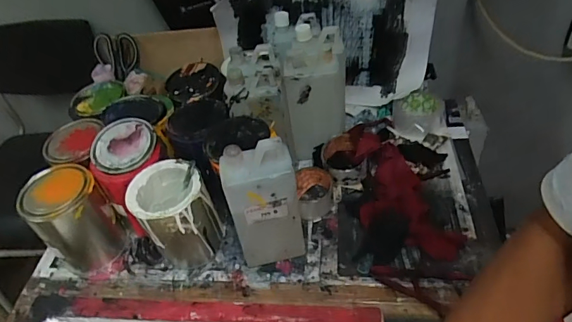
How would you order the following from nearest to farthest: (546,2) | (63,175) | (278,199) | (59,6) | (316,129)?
(278,199)
(63,175)
(316,129)
(546,2)
(59,6)

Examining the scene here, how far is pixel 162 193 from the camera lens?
0.68 metres

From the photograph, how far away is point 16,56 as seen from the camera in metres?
1.01

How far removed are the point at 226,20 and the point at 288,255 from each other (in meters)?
0.45

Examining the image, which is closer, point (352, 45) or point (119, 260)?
point (119, 260)

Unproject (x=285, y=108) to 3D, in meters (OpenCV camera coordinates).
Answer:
(-0.002, -0.084, 0.668)

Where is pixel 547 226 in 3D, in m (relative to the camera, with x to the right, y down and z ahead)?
(0.236, 0.059, 0.377)

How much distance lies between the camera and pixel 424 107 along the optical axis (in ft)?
2.82

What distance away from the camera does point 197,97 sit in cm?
74.2

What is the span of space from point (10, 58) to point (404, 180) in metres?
0.96

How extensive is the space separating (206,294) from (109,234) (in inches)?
7.60

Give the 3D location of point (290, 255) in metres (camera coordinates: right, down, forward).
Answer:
(0.006, 0.146, 0.643)

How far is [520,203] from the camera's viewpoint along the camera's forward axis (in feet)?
3.51

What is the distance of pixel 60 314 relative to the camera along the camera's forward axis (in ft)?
1.94

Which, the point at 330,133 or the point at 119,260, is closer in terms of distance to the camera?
the point at 119,260

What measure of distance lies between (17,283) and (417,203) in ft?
3.12

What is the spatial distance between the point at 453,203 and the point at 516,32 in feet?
1.48

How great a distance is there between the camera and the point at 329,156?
0.77m

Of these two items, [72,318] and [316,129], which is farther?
[316,129]

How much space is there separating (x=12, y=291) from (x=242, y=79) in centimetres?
83.8

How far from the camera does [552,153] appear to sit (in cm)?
100.8

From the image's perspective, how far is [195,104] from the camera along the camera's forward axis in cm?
72.9

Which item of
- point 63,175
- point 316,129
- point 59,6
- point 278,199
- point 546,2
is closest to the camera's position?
point 278,199
